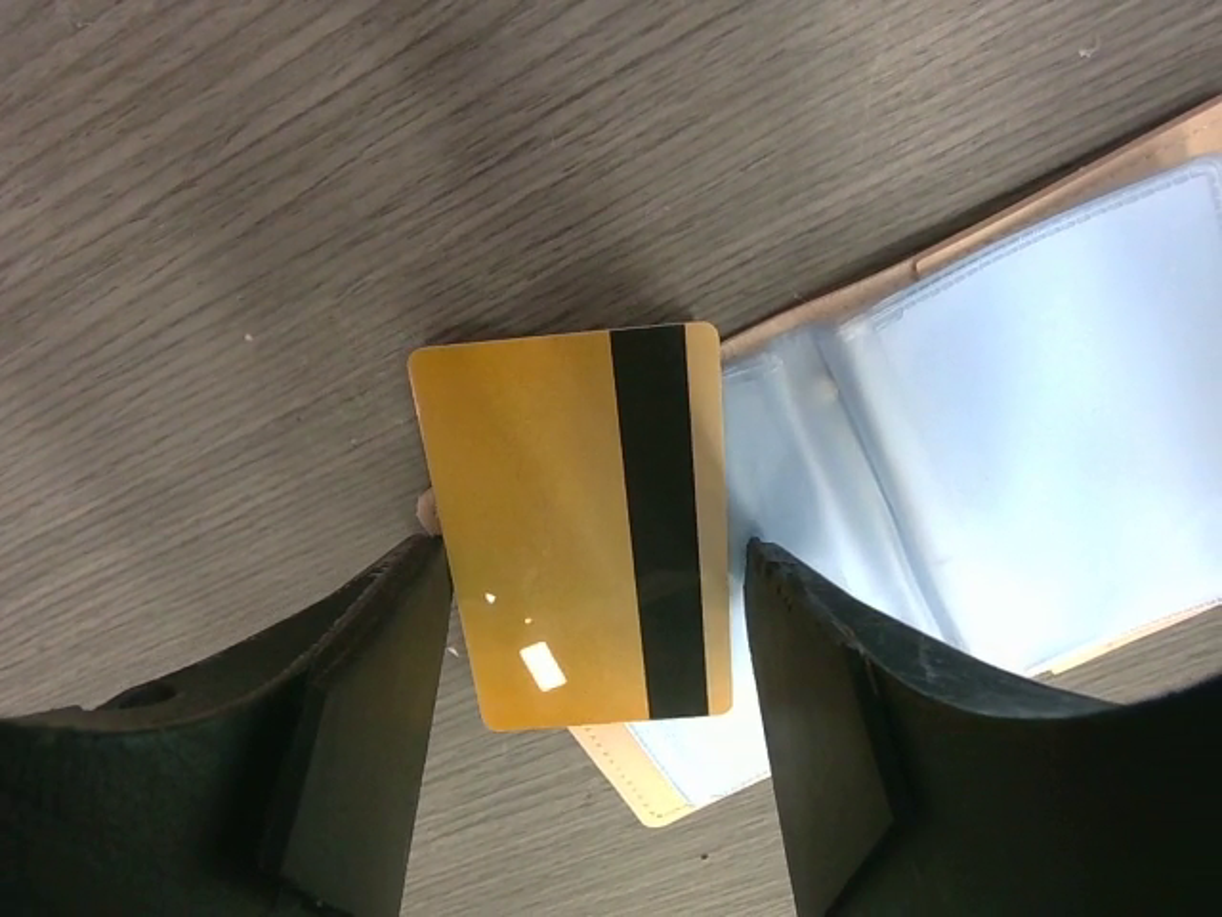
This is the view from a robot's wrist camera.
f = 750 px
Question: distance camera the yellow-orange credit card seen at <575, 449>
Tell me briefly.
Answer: Depth: 13.0cm.

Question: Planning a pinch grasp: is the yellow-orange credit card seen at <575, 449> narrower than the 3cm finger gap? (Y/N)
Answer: N

